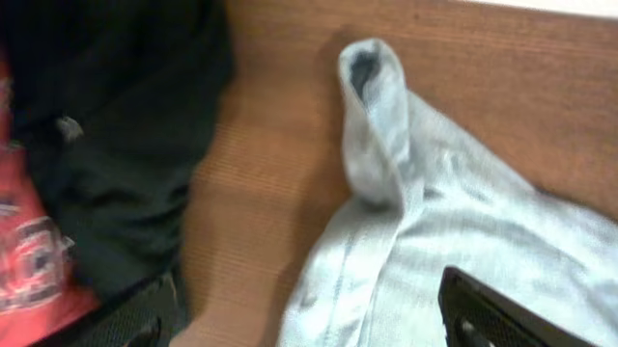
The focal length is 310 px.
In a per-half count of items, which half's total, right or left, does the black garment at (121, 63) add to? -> Left.
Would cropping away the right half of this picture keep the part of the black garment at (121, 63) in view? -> Yes.
